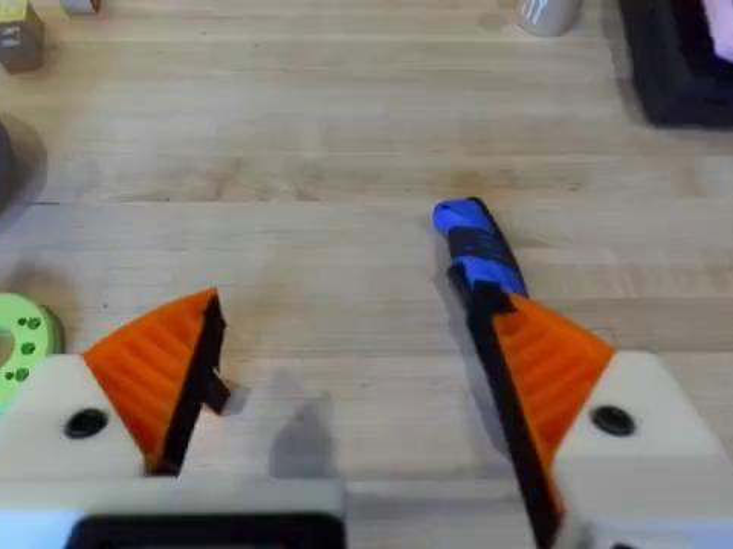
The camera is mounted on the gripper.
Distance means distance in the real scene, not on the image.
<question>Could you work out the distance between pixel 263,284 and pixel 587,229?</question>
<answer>28.1 cm.</answer>
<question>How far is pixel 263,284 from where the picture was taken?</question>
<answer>45.0 cm.</answer>
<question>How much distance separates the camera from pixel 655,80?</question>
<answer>51.7 cm.</answer>
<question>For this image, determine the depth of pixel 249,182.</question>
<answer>48.6 cm.</answer>
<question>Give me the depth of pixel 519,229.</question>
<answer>48.8 cm.</answer>
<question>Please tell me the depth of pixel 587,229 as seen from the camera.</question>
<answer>49.3 cm.</answer>
